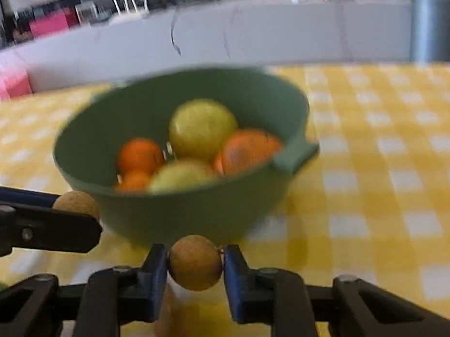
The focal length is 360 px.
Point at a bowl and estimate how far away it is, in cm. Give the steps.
Pixel: (221, 209)
Opposite edges: (71, 186), (304, 134)
Size in pixels = √((304 - 71)² + (186 - 134)²) = 239 px
True size ≈ 14.9 cm
Distance = focal length × true size / size in pixels = 360 × 14.9 / 239 = 22.4 cm
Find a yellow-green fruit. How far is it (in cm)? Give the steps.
Pixel: (202, 125)
Opposite edges: (176, 157), (219, 103)
Size in pixels = √((219 - 176)² + (157 - 103)²) = 69 px
True size ≈ 6.1 cm
Distance = focal length × true size / size in pixels = 360 × 6.1 / 69 = 31.8 cm
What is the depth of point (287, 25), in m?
1.545
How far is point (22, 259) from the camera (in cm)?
27.9
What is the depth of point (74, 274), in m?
0.259
